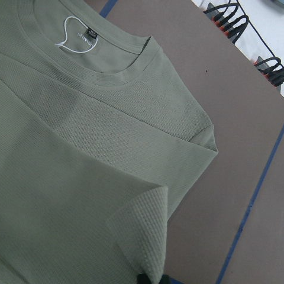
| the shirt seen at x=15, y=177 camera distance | 29.1 centimetres |
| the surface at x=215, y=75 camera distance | 47.3 centimetres |
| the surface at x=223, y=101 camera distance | 48.1 centimetres |
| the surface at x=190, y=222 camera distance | 44.9 centimetres |
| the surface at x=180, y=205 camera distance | 44.0 centimetres |
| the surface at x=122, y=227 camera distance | 17.0 centimetres |
